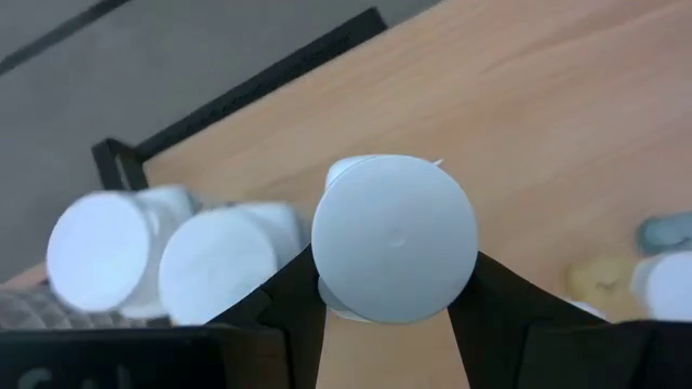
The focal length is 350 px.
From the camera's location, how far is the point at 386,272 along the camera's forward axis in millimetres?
76

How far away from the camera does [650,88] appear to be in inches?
6.67

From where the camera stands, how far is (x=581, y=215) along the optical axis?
0.166 metres

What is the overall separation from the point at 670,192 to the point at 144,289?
0.729 ft

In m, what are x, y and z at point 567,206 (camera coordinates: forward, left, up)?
(0.168, -0.105, -0.004)

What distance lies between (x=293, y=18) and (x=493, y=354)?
4.435ft

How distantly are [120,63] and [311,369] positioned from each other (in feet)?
5.352

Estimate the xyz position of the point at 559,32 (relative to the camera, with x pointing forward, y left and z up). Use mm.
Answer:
(180, -109, 86)

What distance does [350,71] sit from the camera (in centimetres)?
19.3

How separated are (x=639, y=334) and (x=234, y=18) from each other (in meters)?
1.482

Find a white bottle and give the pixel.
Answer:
(395, 238)

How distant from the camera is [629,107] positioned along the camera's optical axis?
17.0cm

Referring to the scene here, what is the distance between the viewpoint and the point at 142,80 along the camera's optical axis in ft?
4.278

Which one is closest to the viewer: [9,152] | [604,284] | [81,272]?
[81,272]

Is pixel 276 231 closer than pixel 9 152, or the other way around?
pixel 276 231

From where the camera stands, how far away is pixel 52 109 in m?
1.354

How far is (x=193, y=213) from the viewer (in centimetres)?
12.9

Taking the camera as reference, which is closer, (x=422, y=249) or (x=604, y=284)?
(x=422, y=249)
